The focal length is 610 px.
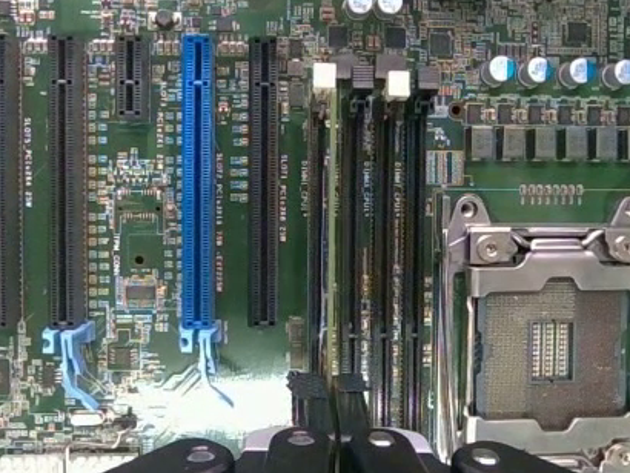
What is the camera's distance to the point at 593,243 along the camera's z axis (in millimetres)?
200

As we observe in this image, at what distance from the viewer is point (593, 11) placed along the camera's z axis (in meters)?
0.199

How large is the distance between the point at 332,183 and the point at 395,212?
23mm

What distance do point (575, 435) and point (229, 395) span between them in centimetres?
11.5

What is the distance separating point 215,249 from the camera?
0.642 feet

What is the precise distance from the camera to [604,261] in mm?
200

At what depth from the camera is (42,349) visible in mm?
195

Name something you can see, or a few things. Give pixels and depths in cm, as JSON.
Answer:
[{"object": "socket", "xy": [558, 320], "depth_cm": 20.3}, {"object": "ram", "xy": [334, 244], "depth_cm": 19.0}]

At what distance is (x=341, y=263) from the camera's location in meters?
0.198

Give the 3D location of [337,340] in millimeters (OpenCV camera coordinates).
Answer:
(7, 34, 199)

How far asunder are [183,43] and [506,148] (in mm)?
108

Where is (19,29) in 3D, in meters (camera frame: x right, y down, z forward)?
(-0.094, -0.066, 0.186)

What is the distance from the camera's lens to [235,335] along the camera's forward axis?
0.199 metres

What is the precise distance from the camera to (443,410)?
0.204 m

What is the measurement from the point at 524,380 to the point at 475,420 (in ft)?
0.069
